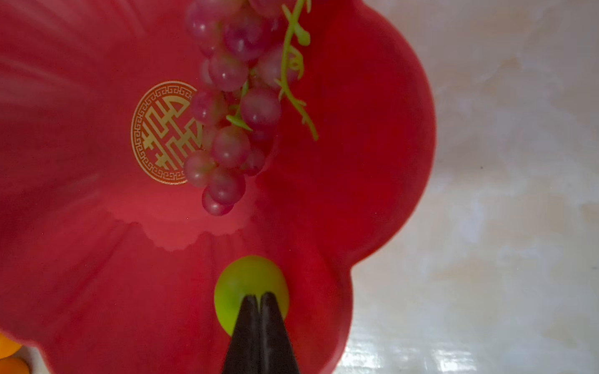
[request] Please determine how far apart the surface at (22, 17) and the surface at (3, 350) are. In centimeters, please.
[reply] 20.9cm
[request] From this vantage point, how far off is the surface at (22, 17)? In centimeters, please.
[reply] 13.1cm
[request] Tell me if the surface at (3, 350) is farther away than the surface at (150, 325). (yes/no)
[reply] Yes
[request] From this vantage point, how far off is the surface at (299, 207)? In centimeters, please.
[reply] 13.8cm
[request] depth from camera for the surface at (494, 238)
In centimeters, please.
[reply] 14.7cm
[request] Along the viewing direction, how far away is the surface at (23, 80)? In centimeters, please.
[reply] 14.5cm
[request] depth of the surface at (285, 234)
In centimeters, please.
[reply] 14.1cm
